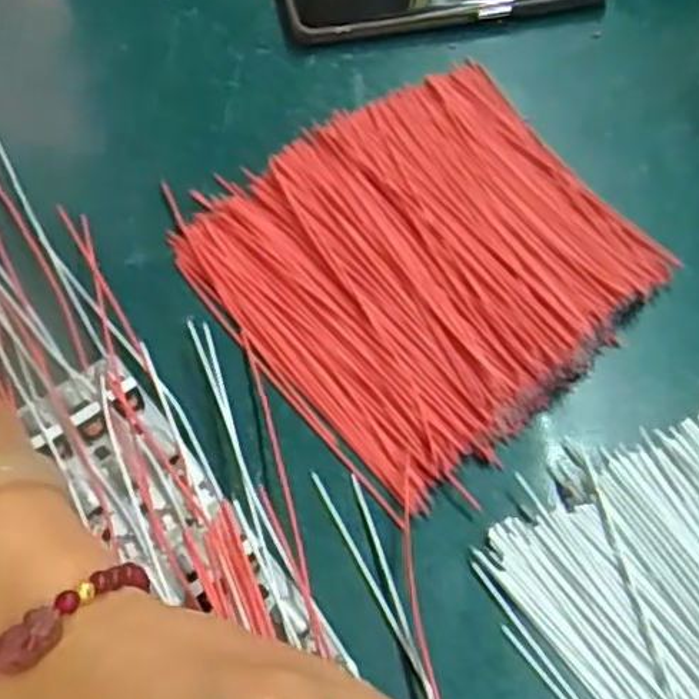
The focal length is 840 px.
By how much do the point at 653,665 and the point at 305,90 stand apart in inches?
11.19

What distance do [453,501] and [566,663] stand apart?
0.207 ft

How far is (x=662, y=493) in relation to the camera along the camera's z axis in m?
0.277

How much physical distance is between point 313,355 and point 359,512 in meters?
0.063

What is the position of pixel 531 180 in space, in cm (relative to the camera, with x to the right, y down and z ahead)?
(7.7, -7.1, 35.5)

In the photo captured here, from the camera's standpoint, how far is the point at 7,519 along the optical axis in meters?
0.227

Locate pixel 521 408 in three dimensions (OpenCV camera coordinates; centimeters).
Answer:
(6.2, 2.1, 30.6)

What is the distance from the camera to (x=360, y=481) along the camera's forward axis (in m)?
0.299

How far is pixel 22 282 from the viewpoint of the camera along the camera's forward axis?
1.120ft

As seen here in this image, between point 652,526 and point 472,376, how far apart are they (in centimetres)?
7.8

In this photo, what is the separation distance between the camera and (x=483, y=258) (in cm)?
32.6

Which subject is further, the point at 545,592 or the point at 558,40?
the point at 558,40

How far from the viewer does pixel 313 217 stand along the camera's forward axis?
0.344 m

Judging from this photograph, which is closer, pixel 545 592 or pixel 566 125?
pixel 545 592

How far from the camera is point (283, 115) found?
38.9 cm

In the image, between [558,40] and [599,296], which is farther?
[558,40]

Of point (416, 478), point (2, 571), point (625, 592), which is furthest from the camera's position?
point (416, 478)

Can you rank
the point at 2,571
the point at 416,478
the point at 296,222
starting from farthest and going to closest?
the point at 296,222 > the point at 416,478 > the point at 2,571

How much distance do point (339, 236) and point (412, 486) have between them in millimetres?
106

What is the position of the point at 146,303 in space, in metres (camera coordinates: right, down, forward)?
(-0.081, -0.018, 0.335)

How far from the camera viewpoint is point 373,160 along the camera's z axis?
0.352 m

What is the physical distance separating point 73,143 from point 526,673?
0.292m

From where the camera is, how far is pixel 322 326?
325 millimetres
